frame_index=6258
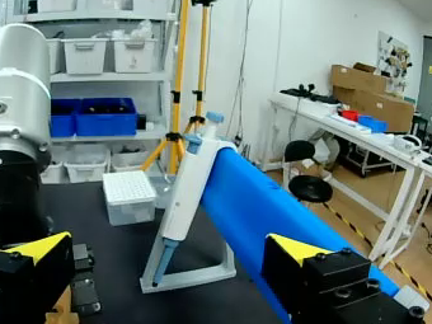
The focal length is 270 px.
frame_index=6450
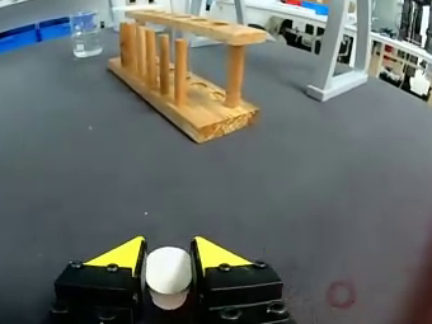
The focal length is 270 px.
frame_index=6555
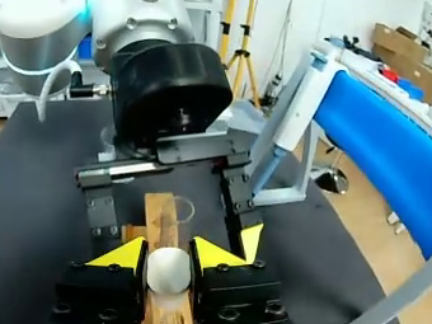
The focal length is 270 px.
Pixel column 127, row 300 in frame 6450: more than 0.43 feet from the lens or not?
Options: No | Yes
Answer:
No
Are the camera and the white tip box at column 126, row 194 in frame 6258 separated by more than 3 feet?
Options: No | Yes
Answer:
No
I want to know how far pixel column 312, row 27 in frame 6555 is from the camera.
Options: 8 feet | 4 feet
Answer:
8 feet
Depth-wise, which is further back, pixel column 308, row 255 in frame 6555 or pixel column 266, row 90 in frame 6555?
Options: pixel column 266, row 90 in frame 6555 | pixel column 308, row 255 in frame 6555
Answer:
pixel column 266, row 90 in frame 6555
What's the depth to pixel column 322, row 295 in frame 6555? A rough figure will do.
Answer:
1 foot
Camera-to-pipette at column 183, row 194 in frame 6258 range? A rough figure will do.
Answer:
1 foot
